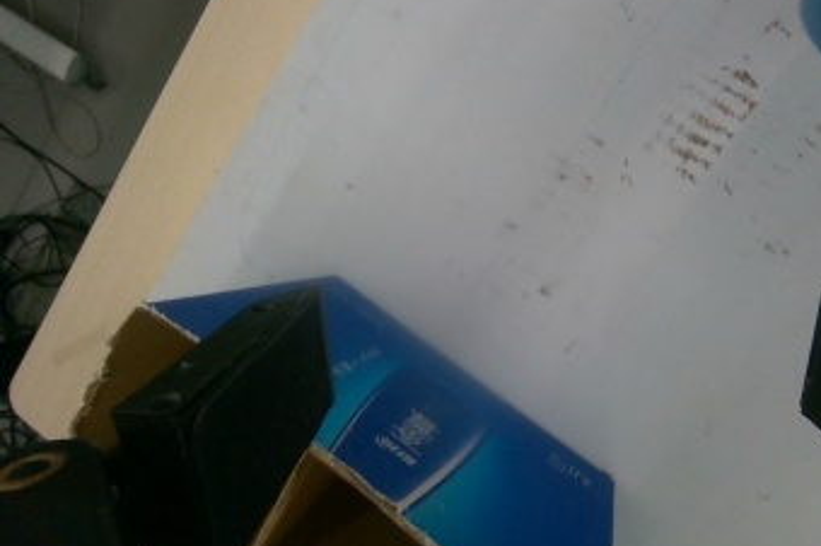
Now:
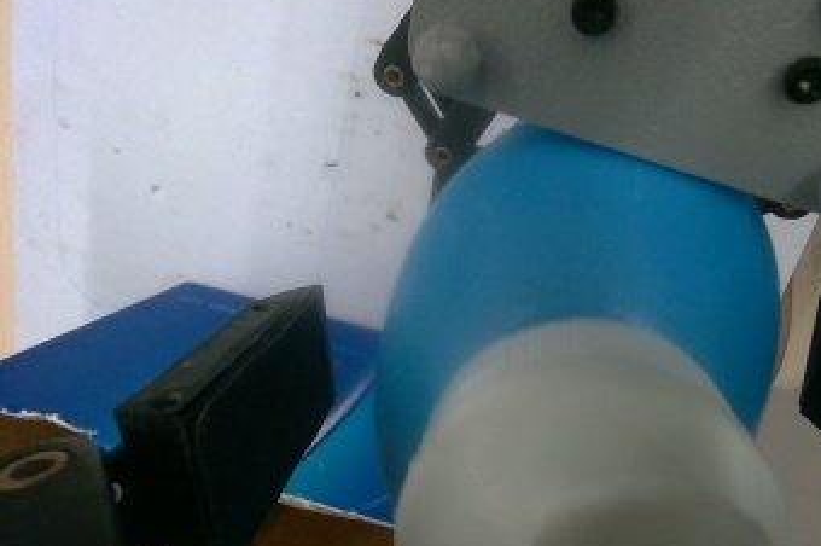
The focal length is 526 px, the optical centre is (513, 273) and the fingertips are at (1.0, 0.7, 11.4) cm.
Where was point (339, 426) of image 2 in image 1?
[457, 471]
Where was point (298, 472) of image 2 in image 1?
[422, 506]
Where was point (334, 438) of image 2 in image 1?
[452, 484]
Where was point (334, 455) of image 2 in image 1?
[452, 502]
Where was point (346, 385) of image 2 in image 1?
[462, 434]
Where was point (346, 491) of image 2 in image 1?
out of view
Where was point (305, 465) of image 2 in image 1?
[426, 504]
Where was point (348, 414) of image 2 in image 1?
[464, 464]
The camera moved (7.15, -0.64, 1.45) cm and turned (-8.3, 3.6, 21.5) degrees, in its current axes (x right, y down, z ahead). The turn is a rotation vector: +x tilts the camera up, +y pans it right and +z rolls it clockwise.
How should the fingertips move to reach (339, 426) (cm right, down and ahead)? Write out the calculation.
Match in image 1: (457, 471)
Lens distortion: small
Without the rotation = (457, 471) rotated by (8.3, -3.6, -21.5) degrees = (487, 403)
Disparity in x = 487 - 339 = 148 px
Pixels from centre = 487 - 513 = -26 px
Depth = (focal length * move right - pixels from centre * move ahead) / disparity = (526 * 7.15 - (-26) * 1.45) / 148 = (3760.9 - (-37.7)) / 148 = 3798.6 / 148 = 25.7 cm
Right of the camera = (x - centre x) * depth / focal length = (339 - 513) * 25.7 / 526 = -8.5 cm
Down from the camera = (y - centre y) * depth / focal length = (426 - 273) * 25.7 / 526 = 7.5 cm
From the fingertips = (right, down, depth) - fingertips = (-8.5, 7.5, 25.7) - (1.0, 0.7, 11.4) = (-9.5, 6.8, 14.3) cm
Is that point where the fingertips would close? no
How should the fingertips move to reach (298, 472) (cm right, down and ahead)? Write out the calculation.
Match in image 1: (422, 506)
Lens distortion: small
Without the rotation = (422, 506) rotated by (8.3, -3.6, -21.5) degrees = (468, 445)
Disparity in x = 468 - 298 = 170 px
Pixels from centre = 468 - 513 = -45 px
Depth = (focal length * move right - pixels from centre * move ahead) / disparity = (526 * 7.15 - (-45) * 1.45) / 170 = (3760.9 - (-65.25)) / 170 = 3826.15 / 170 = 22.5 cm
Right of the camera = (x - centre x) * depth / focal length = (298 - 513) * 22.5 / 526 = -9.2 cm
Down from the camera = (y - centre y) * depth / focal length = (472 - 273) * 22.5 / 526 = 8.5 cm
From the fingertips = (right, down, depth) - fingertips = (-9.2, 8.5, 22.5) - (1.0, 0.7, 11.4) = (-10.2, 7.8, 11.1) cm
Is that point where the fingertips would close? no
